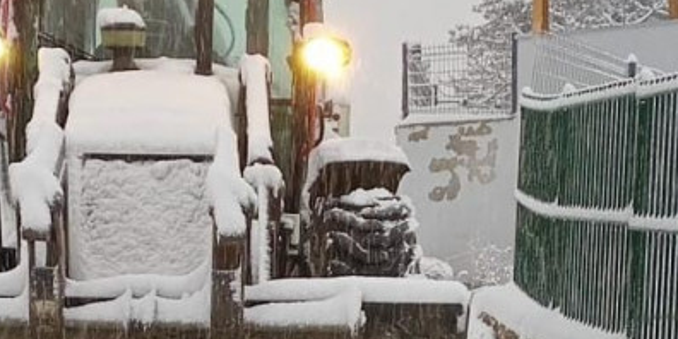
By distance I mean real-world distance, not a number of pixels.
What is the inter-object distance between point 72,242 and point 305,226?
1.46 m

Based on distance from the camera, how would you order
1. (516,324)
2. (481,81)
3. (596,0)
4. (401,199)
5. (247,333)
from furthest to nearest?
(596,0)
(481,81)
(516,324)
(401,199)
(247,333)

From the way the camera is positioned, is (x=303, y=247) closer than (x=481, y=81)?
Yes

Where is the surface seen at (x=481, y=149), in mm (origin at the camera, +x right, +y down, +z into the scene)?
(1929, -269, 17708)

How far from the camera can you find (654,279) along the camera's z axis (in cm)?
705

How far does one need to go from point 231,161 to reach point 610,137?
350 centimetres

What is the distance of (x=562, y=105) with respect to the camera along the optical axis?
8.98 metres

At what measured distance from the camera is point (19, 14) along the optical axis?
21.1 feet

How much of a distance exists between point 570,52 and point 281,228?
12369mm

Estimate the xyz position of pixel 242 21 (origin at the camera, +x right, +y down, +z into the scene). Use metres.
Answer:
(-0.50, -0.77, 6.60)

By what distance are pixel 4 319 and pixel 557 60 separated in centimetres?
1409

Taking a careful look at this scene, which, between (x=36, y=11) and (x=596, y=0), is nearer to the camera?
(x=36, y=11)

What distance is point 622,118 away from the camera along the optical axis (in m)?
7.69

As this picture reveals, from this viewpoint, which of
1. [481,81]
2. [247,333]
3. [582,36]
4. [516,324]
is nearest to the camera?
[247,333]

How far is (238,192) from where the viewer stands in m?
4.91

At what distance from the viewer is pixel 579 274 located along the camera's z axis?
8433mm

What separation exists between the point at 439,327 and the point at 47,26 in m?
2.67

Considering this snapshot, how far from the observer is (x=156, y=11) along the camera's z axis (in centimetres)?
650

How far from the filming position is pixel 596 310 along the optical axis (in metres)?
8.07

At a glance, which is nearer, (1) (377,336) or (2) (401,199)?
(1) (377,336)

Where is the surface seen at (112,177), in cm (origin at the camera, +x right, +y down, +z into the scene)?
(-95, 3, 529)

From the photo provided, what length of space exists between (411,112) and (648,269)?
47.3 ft

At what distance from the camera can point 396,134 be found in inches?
751
